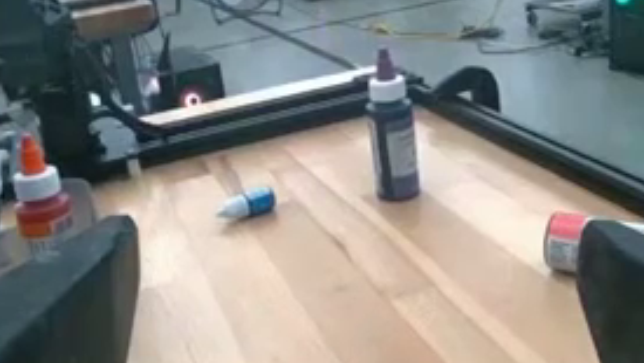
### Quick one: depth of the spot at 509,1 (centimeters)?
415.1 cm

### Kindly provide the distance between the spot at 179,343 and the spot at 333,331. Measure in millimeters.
94 mm

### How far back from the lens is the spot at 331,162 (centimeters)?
70.1 cm

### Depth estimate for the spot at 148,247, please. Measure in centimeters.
58.4 cm

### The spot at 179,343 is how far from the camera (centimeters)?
45.9 cm

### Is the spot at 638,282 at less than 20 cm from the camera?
yes

